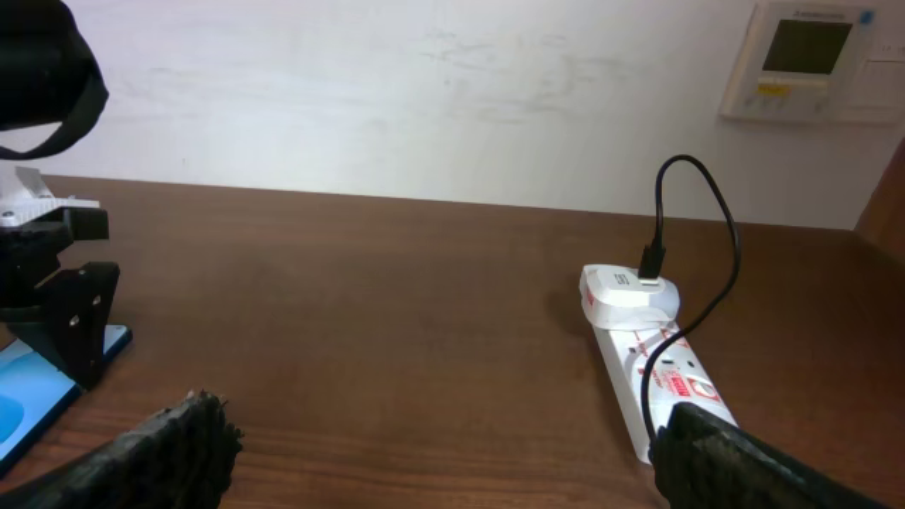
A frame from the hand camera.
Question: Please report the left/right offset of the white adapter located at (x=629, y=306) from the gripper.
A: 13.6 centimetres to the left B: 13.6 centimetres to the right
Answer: B: 13.6 centimetres to the right

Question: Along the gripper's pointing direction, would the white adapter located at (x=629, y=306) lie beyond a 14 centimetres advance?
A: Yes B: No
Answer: A: Yes

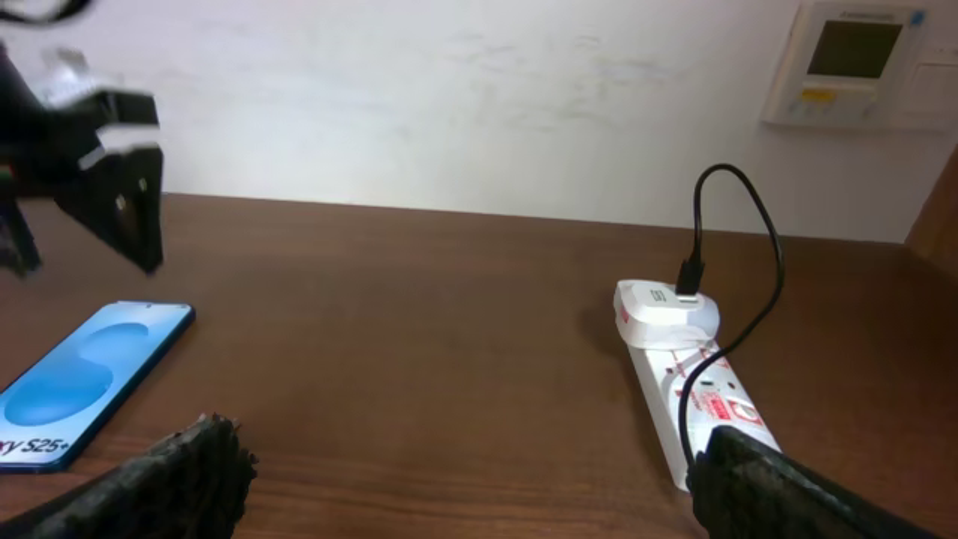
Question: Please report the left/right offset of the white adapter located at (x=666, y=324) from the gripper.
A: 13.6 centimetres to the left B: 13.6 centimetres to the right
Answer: B: 13.6 centimetres to the right

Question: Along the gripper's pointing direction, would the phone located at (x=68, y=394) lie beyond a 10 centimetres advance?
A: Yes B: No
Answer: A: Yes

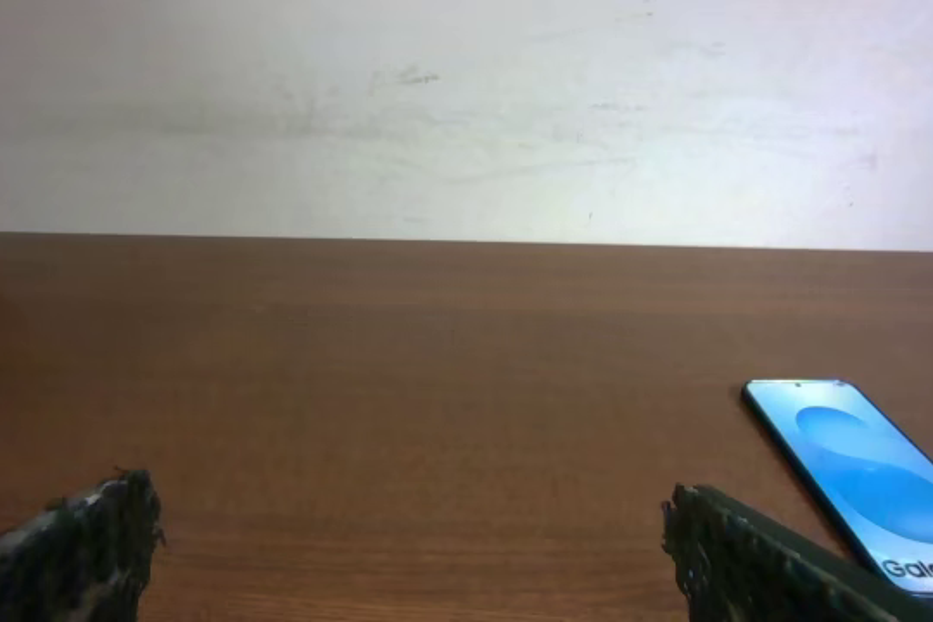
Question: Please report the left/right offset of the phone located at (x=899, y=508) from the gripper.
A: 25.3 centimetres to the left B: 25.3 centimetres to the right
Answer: B: 25.3 centimetres to the right

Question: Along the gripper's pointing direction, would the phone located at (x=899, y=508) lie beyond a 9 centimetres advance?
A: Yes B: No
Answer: A: Yes

